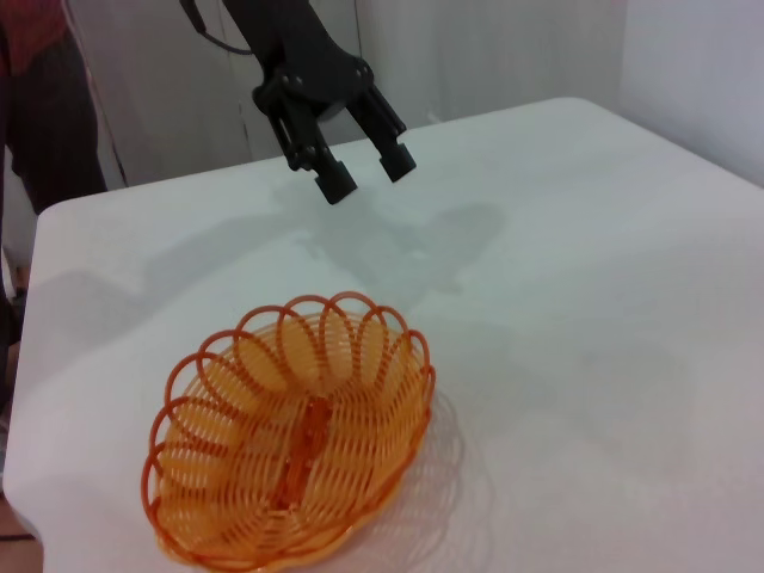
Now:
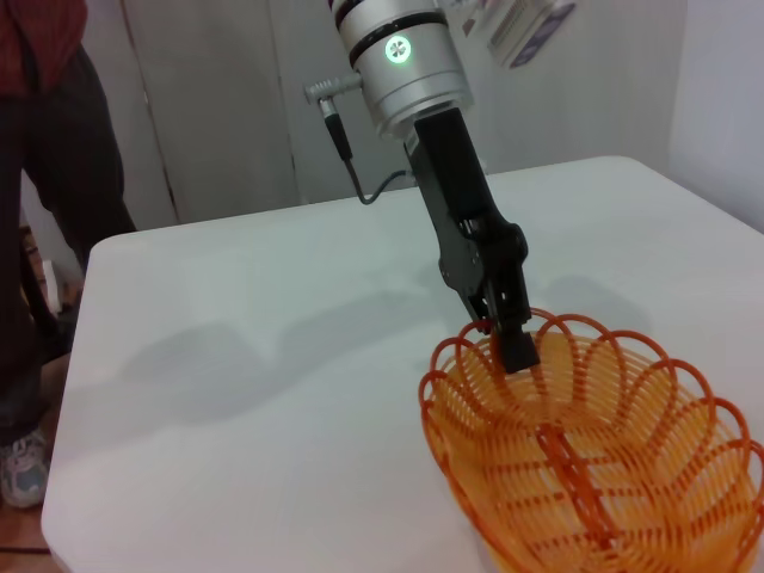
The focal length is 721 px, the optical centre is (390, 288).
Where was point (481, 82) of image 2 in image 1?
[431, 36]
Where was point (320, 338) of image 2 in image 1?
[280, 287]
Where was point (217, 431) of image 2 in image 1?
[180, 382]
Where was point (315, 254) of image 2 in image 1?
[271, 208]
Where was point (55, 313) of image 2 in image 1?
[10, 298]
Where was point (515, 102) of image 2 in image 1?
[466, 53]
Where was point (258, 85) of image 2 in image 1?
[204, 51]
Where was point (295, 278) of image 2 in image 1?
[251, 232]
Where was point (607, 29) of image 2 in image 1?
out of view
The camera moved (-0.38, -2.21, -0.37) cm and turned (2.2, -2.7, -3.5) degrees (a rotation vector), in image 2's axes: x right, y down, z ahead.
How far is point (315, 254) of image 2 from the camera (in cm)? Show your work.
Same point in image 1: (271, 208)
Lens distortion: small
With the camera's turn undone = (271, 208) rotated by (-2.2, 2.7, 3.5) degrees = (310, 230)
Shift in y = 230 - 254 = -24 px
Pixels from centre = 230 - 288 = -58 px
Depth = (focal length × move down - pixels from centre × move ahead) / shift = (721 × (-2.21) - (-58) × (-0.37)) / (-24) = (-1593.41 - 21.46) / (-24) = -1614.87 / (-24) = 67.3 cm
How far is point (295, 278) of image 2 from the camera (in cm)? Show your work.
Same point in image 1: (251, 232)
Lens distortion: small
With the camera's turn undone = (251, 232) rotated by (-2.2, 2.7, 3.5) degrees = (289, 253)
Shift in y = 253 - 278 = -25 px
Pixels from centre = 253 - 288 = -35 px
Depth = (focal length × move down - pixels from centre × move ahead) / shift = (721 × (-2.21) - (-35) × (-0.37)) / (-25) = (-1593.41 - 12.95) / (-25) = -1606.36 / (-25) = 64.3 cm
